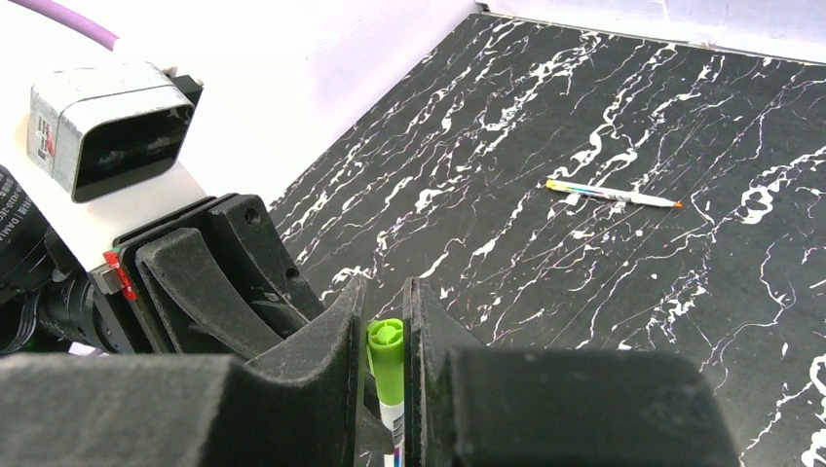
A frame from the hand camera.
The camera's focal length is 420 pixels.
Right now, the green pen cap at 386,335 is 2.2cm from the gripper tips.
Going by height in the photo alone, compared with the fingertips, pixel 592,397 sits lower.
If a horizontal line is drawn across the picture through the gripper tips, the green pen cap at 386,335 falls below it.
